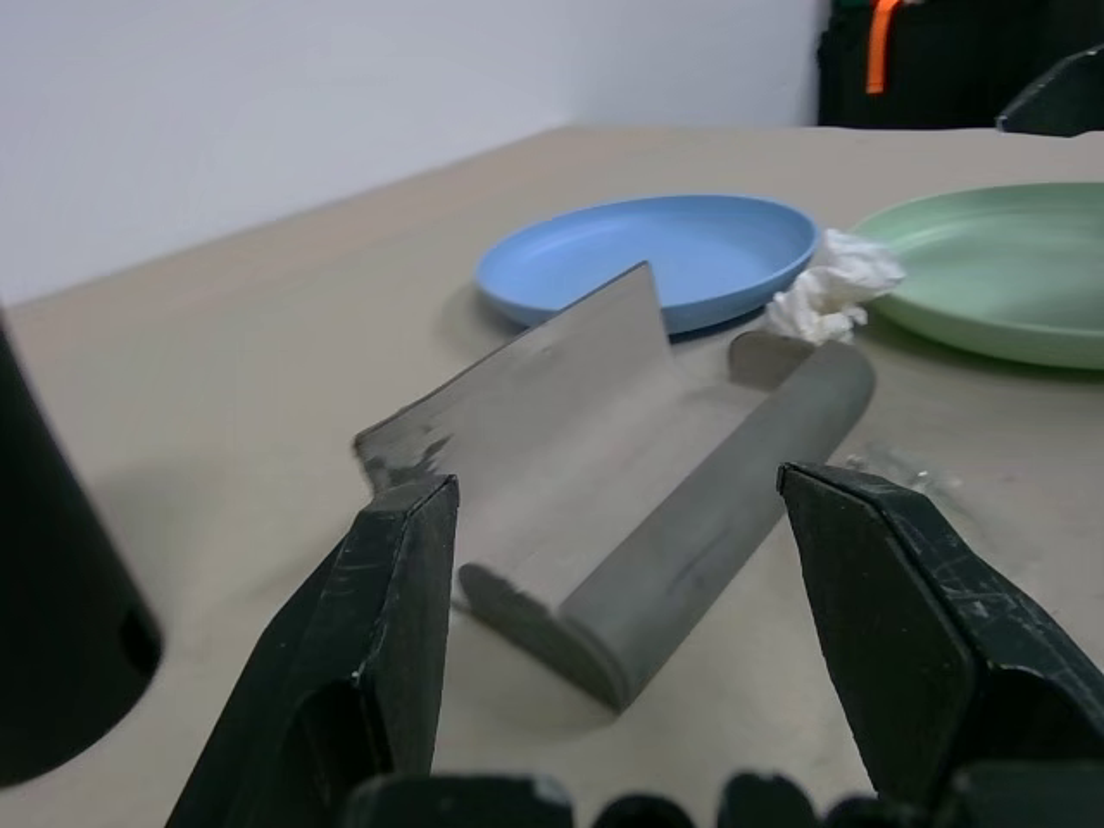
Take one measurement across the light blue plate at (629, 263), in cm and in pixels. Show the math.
Physical span ≈ 17.5 cm
Edges: (480, 263), (806, 263)
Apparent span = 806 - 480 = 326 px
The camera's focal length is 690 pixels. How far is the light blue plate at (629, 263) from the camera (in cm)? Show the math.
Depth = focal length · physical span / apparent span = 690 · 17.5 / 326 = 37.0 cm
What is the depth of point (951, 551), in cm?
7.1
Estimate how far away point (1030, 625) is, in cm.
6.2
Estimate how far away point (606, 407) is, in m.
0.266
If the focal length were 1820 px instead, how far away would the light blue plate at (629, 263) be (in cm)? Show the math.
Depth = focal length · physical span / apparent span = 1820 · 17.5 / 326 = 97.7 cm
